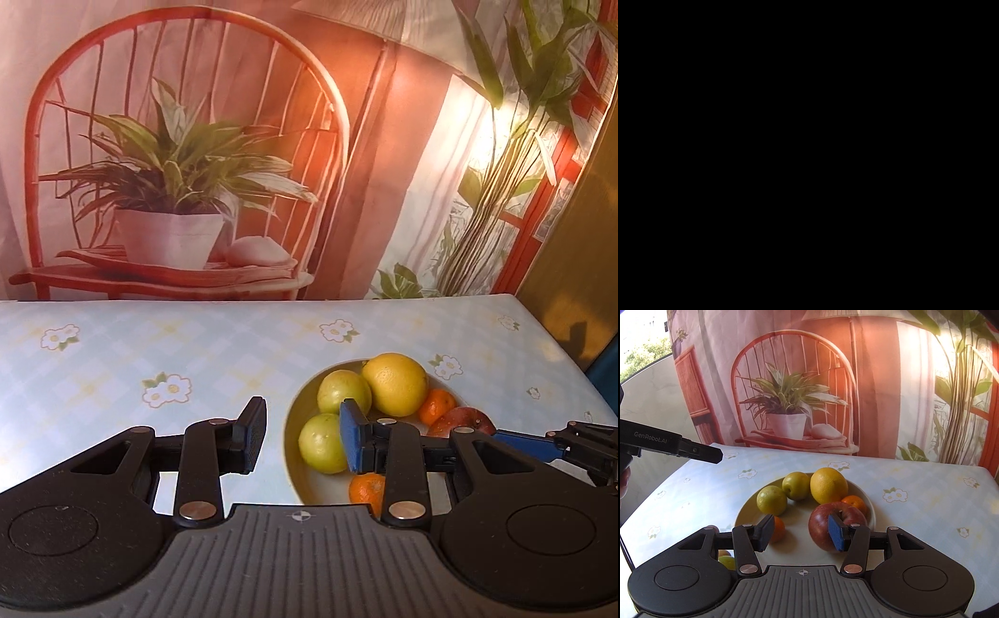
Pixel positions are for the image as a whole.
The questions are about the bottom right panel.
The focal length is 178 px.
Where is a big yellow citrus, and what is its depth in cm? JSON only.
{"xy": [829, 485], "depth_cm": 23.8}
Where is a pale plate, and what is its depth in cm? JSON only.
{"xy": [871, 506], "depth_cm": 22.1}
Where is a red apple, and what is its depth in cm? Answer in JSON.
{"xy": [821, 523], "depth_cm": 17.7}
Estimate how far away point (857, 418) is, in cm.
42.9
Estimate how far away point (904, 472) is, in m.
0.310
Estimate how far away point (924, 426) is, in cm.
36.3
